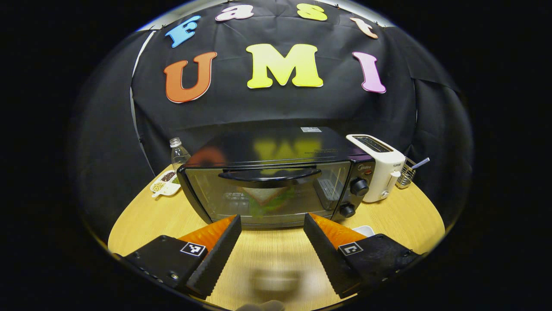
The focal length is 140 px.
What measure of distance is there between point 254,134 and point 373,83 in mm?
693

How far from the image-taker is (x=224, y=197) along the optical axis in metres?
0.219

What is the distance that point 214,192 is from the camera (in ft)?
0.695

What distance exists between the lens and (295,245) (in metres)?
0.232

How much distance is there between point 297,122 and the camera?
0.585 meters

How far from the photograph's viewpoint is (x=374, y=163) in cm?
18.1

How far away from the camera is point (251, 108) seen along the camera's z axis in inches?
22.10

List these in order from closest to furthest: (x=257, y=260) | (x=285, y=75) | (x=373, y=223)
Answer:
(x=257, y=260)
(x=373, y=223)
(x=285, y=75)

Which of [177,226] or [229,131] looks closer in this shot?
[177,226]

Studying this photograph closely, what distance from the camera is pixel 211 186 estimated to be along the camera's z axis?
0.669 ft

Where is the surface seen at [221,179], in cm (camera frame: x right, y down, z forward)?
(-7.8, 3.5, 19.2)

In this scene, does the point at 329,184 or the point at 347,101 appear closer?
the point at 329,184

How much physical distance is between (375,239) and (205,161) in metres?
0.243

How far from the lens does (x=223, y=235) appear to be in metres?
0.097

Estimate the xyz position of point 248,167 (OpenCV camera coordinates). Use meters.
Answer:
(-0.035, 0.014, 0.183)

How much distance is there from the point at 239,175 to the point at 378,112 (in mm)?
786

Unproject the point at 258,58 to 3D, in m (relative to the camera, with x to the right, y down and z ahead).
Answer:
(-0.075, -0.524, 0.473)

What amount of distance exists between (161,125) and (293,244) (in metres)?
0.834

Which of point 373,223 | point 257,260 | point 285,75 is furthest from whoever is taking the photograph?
point 285,75

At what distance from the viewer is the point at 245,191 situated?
21.3cm

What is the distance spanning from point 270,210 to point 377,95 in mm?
794

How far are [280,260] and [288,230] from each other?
85 millimetres

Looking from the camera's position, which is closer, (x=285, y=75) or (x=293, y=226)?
(x=293, y=226)
